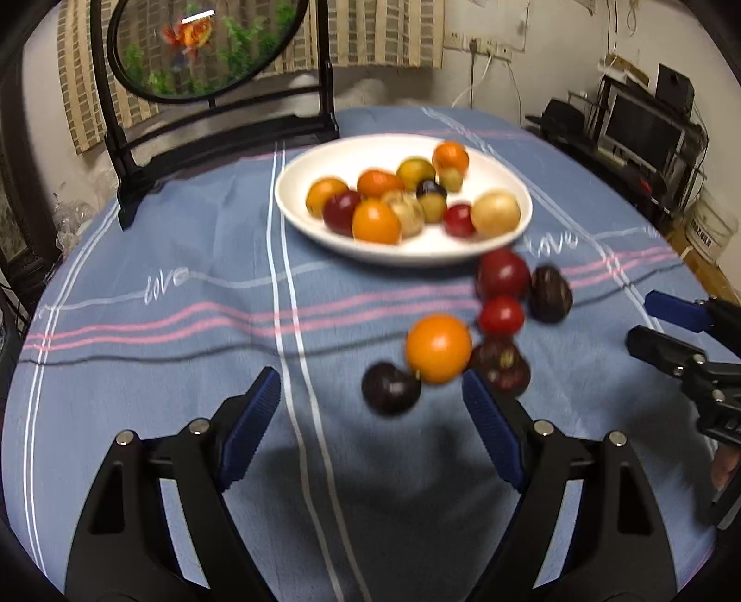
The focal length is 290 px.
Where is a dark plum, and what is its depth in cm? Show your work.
Pixel: (390, 388)
Opposite edges: (362, 378), (416, 403)
Size in pixels = √((416 - 362)² + (403 - 378)²) = 60 px
True size ≈ 3.1 cm
Distance from the camera = focal length × true size / size in pixels = 290 × 3.1 / 60 = 15.0 cm
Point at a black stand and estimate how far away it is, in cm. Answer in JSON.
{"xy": [218, 134], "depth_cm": 33.7}
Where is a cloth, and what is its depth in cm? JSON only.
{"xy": [185, 324], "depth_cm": 17.7}
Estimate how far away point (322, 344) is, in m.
0.178
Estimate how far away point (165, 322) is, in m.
0.183
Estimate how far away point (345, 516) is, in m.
0.108
